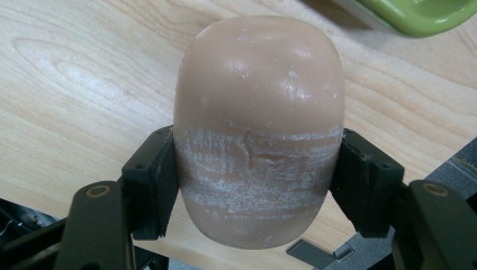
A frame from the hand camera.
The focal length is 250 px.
relative to the rounded brown soap bar, is the green soap dish at column 417, row 18 left or right in the picture?
Answer:
right
Does the rounded brown soap bar exceed the width that fits between gripper fingers opened to 2.4 centimeters? (Y/N)
Answer:
Y
On screen, is the rounded brown soap bar positioned down or up compared with the green soap dish at column 417, row 18?
Answer:
down
